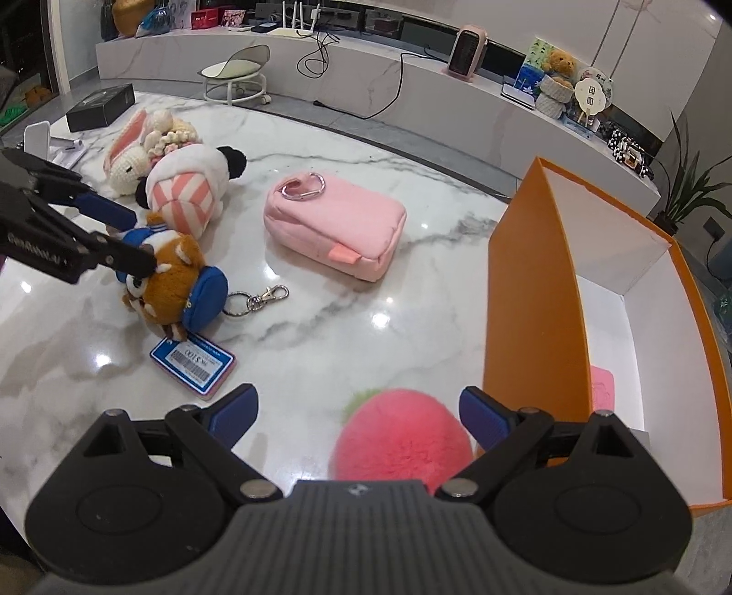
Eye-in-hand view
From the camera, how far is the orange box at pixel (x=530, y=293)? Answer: It's about 0.230 meters away.
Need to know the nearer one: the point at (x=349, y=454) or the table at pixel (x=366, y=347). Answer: The point at (x=349, y=454) sits closer.
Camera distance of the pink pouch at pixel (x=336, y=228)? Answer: Roughly 0.271 meters from the viewpoint.
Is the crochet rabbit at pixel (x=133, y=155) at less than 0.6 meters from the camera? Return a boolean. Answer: True
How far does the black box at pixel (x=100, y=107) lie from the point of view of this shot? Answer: Its depth is about 0.377 meters.
